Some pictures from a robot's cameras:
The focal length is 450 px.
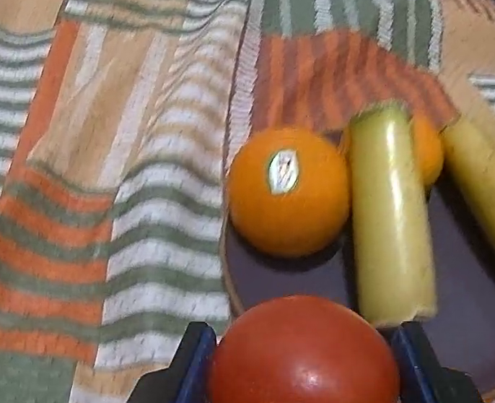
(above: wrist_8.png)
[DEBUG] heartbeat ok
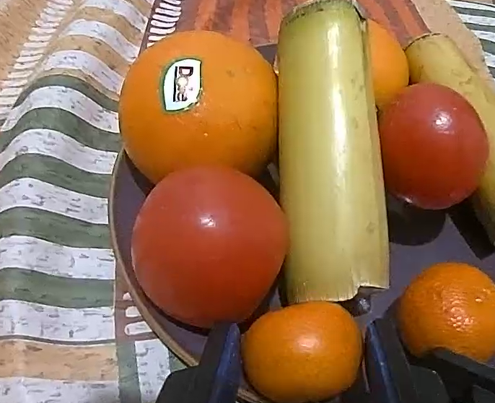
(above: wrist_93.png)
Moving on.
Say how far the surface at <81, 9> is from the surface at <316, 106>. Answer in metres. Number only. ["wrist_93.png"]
0.155
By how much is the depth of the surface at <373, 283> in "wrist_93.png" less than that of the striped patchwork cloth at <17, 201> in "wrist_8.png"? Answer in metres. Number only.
0.097
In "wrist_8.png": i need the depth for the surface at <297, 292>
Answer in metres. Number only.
0.218
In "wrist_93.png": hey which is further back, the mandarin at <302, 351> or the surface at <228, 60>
surface at <228, 60>
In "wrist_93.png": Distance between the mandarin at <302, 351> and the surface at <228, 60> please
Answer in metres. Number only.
0.102
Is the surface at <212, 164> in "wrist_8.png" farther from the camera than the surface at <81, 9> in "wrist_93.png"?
yes
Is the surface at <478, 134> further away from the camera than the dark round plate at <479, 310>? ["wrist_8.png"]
yes
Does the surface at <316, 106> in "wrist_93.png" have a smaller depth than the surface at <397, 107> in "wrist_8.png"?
yes
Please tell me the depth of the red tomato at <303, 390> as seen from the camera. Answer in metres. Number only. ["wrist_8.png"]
0.086
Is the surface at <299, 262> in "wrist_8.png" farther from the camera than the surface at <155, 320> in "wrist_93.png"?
yes
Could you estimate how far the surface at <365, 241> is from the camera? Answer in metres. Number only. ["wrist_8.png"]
0.194
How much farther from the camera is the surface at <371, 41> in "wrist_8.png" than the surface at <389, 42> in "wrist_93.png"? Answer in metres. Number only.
0.190
